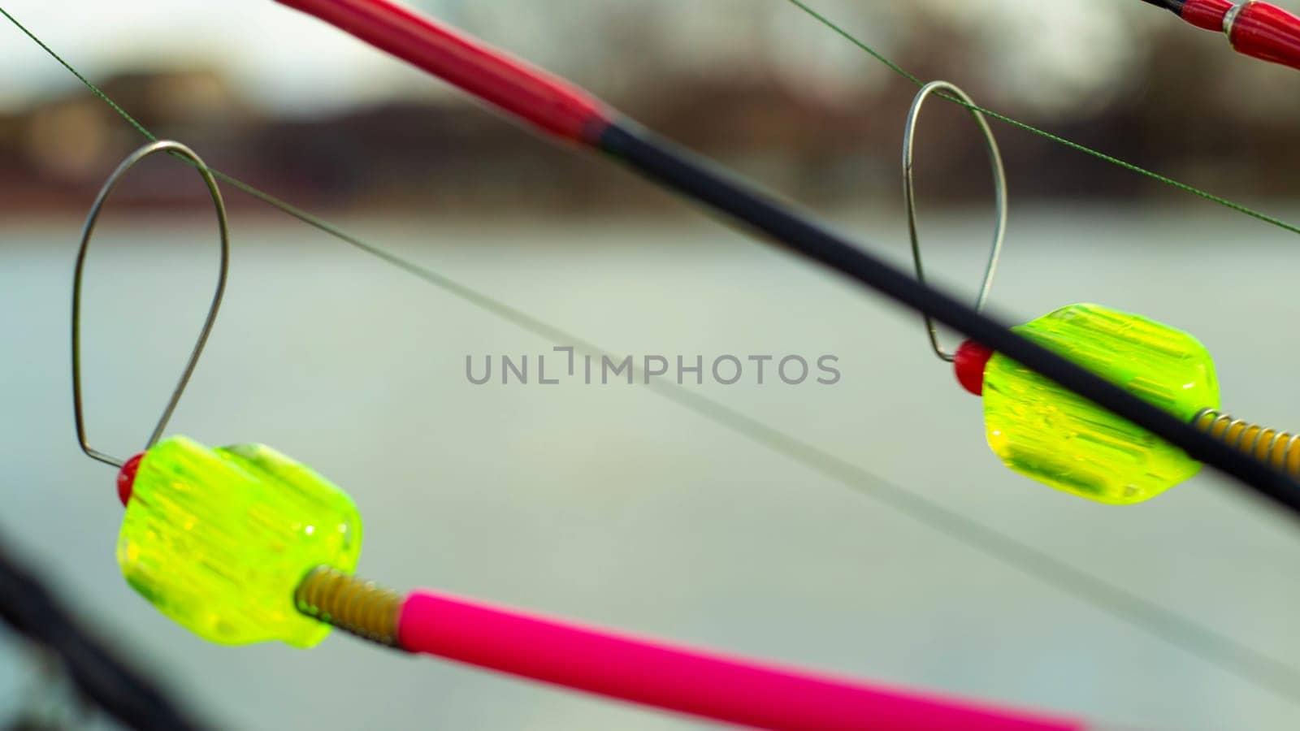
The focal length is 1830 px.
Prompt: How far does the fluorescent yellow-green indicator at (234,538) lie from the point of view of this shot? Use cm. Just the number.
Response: 14.3

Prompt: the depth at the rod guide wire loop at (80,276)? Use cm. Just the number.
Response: 14.2

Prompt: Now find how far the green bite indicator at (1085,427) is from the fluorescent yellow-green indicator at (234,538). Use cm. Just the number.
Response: 6.6

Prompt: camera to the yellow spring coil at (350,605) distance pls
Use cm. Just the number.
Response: 13.5

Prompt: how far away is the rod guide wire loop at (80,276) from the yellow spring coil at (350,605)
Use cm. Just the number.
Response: 3.4

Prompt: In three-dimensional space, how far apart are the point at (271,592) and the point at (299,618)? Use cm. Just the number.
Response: 0.3

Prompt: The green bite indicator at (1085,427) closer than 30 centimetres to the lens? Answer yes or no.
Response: yes

